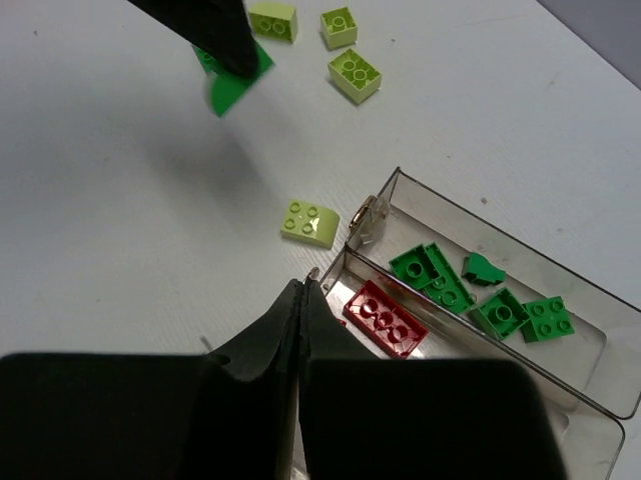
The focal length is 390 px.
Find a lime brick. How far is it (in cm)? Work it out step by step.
Location: (310, 222)
Edges: (284, 216), (336, 231)
Apparent size = √((336 − 284)² + (231 − 216)²) = 54 px
True size ≈ 4.9 cm
Distance = focal length × true size / apparent size = 390 × 4.9 / 54 = 35.4 cm
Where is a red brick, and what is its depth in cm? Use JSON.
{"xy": [386, 318], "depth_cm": 32.6}
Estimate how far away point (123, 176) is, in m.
0.389
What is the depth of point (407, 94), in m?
0.410
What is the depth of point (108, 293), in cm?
35.4
